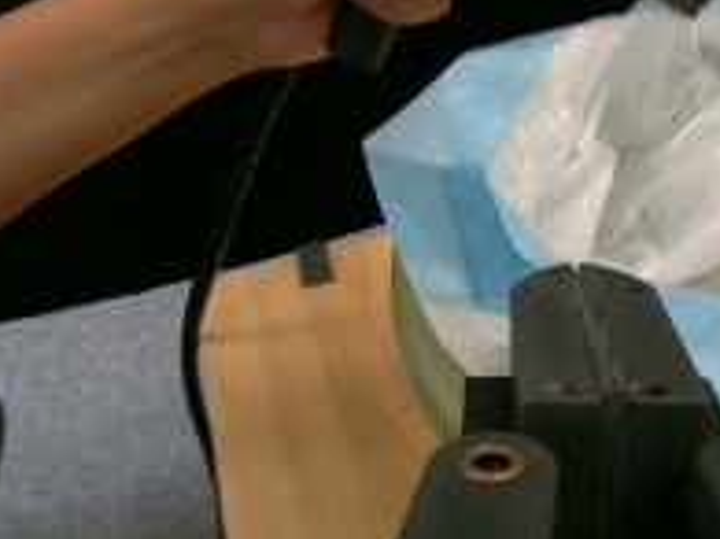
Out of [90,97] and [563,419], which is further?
[90,97]

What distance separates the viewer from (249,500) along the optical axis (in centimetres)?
38.7

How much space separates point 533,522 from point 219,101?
3.869 ft

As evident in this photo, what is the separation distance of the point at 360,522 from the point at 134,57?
0.215 m

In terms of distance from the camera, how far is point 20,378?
1.594 metres

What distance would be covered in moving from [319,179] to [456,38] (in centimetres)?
30.3

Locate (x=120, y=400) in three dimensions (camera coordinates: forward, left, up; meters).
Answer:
(1.497, 0.409, -0.230)

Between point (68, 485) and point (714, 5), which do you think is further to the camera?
point (68, 485)

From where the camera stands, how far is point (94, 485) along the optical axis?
52.86 inches

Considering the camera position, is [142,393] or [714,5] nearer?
[714,5]

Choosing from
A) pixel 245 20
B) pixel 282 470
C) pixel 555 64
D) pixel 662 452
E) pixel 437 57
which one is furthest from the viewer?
pixel 437 57

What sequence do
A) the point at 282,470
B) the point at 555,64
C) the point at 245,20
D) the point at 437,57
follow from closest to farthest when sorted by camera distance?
the point at 555,64 < the point at 245,20 < the point at 282,470 < the point at 437,57

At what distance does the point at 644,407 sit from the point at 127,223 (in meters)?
1.279

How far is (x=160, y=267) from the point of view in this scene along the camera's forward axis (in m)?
1.355

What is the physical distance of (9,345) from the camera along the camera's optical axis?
5.523 feet

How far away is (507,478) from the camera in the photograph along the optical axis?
2.62 inches

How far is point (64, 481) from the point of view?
4.475 ft

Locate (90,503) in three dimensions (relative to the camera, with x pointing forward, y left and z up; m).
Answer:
(1.316, 0.404, -0.361)

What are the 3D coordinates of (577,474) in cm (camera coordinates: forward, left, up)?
(7.7, -2.2, -2.0)

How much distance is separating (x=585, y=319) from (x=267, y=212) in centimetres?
123.2

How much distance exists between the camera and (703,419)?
7.3 cm

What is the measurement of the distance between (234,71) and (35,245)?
40.82 inches

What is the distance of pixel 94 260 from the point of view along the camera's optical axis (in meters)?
1.324
